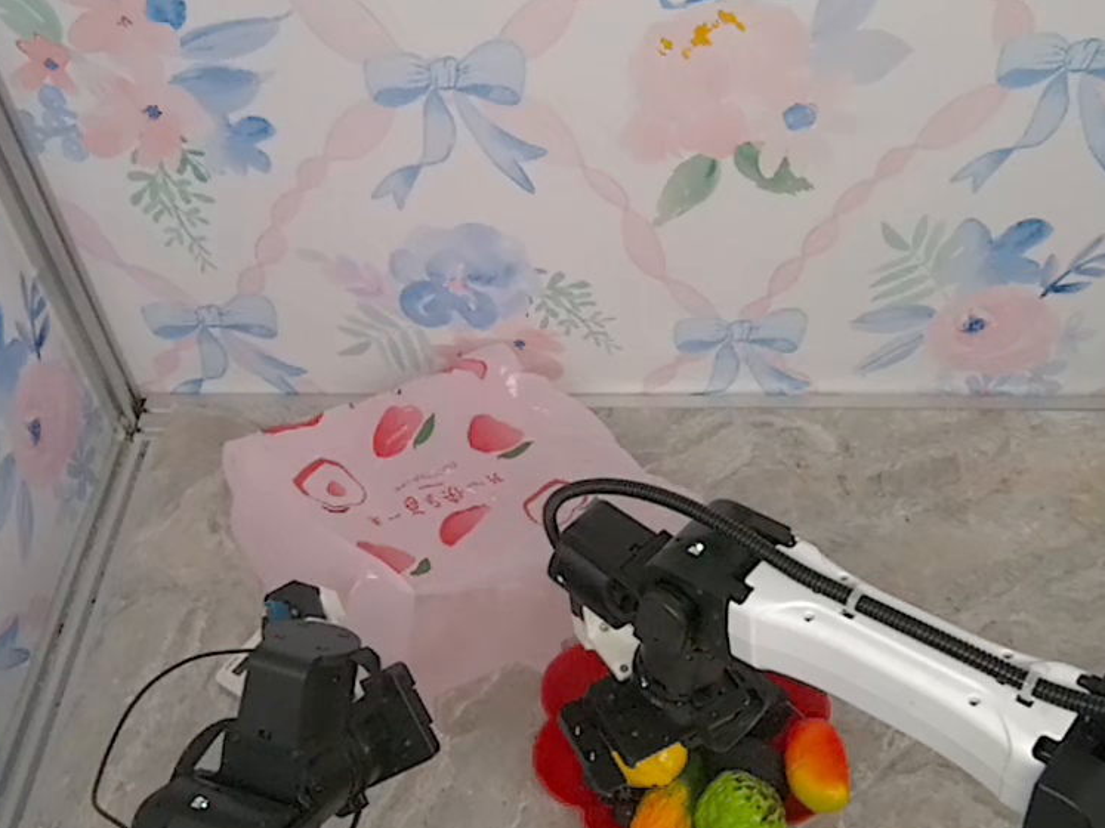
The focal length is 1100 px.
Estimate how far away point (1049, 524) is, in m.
1.148
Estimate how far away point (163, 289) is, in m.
1.169
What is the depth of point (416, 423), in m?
1.027
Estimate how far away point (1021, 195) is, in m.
1.089
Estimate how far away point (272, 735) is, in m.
0.615
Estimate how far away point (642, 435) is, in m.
1.220
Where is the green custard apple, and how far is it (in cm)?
(741, 821), 82.9 cm
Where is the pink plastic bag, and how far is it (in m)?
(420, 507), 0.980 m
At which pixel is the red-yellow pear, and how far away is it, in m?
(820, 769), 0.875 m
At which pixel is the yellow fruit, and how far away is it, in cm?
(664, 766), 86.1 cm
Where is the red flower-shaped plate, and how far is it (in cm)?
(559, 774), 91.9 cm
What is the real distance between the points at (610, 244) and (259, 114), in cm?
35.6
